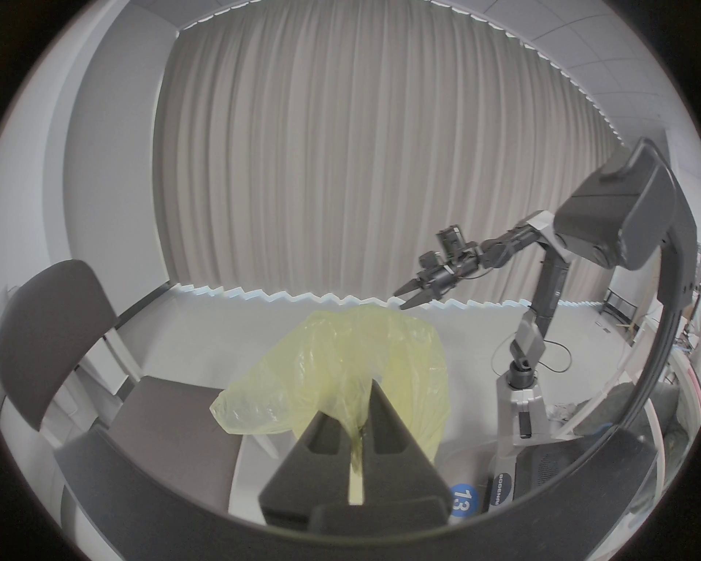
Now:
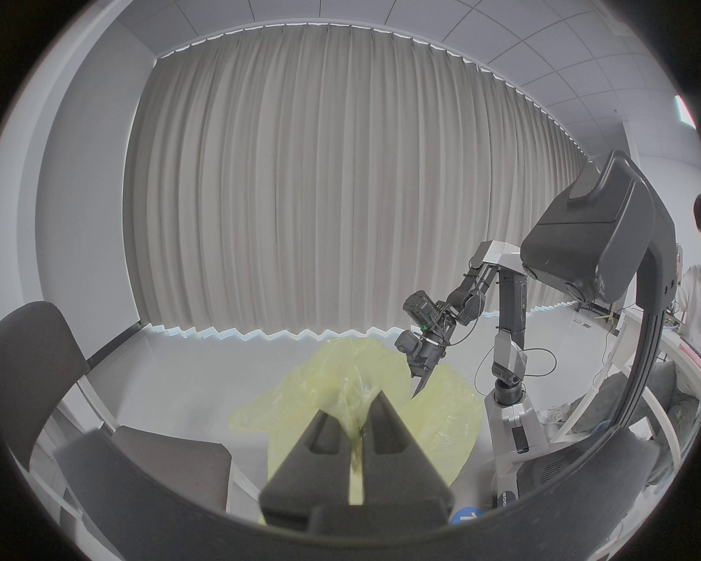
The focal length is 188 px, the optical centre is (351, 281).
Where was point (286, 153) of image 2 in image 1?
[318, 117]
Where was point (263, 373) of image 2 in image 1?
[285, 332]
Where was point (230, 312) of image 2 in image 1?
[257, 275]
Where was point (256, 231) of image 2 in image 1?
[286, 195]
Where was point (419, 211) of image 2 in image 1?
[453, 185]
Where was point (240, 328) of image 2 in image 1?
[266, 290]
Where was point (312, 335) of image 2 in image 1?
[335, 299]
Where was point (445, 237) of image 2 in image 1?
[478, 215]
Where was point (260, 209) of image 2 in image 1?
[291, 173]
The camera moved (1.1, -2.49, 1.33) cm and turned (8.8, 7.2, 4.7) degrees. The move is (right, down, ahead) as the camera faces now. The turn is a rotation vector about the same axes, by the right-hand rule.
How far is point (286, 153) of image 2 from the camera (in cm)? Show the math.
Match in image 1: (318, 117)
Lens distortion: too large to triangulate
Depth by eye ≈ 114.9 cm
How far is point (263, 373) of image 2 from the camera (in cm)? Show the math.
Match in image 1: (285, 332)
Lens distortion: too large to triangulate
Depth by eye ≈ 105.3 cm
